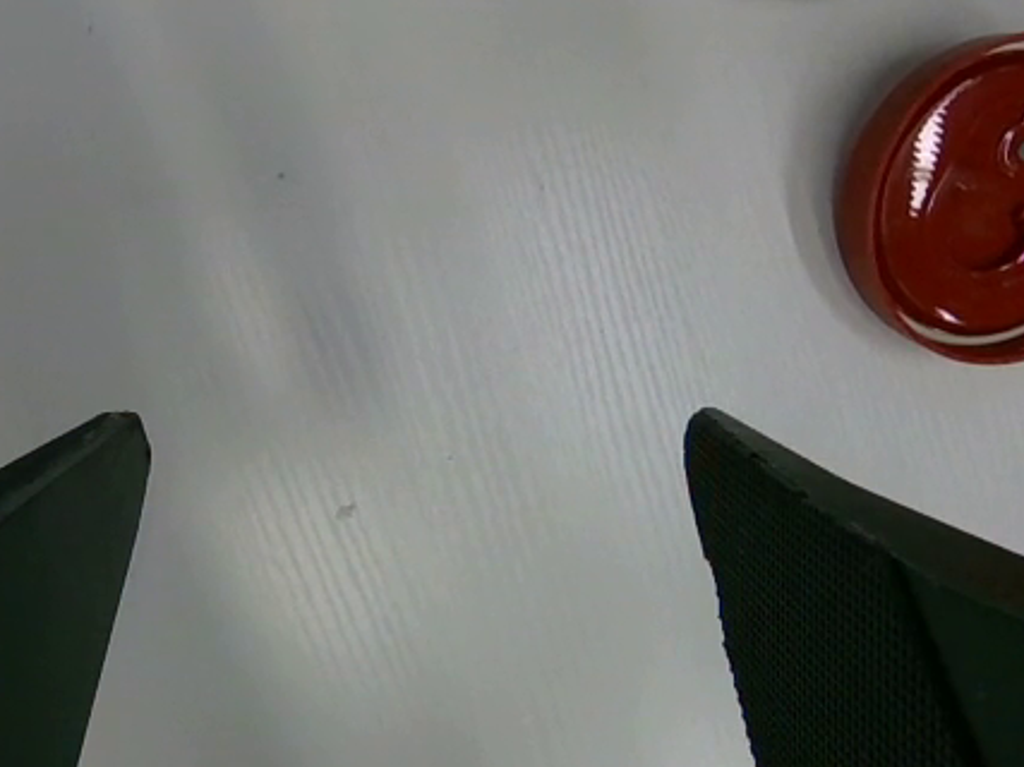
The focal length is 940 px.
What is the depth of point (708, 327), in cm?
32.6
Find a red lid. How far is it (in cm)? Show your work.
Pixel: (998, 192)
Opposite edges: (997, 39), (997, 360)
Apparent span = 360 − 39 = 321 px
Real span ≈ 11.6 cm
Distance from the camera = focal length × real span ÷ apparent span = 940 × 11.6 ÷ 321 = 34.0 cm
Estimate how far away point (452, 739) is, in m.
0.309
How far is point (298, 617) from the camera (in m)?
0.295
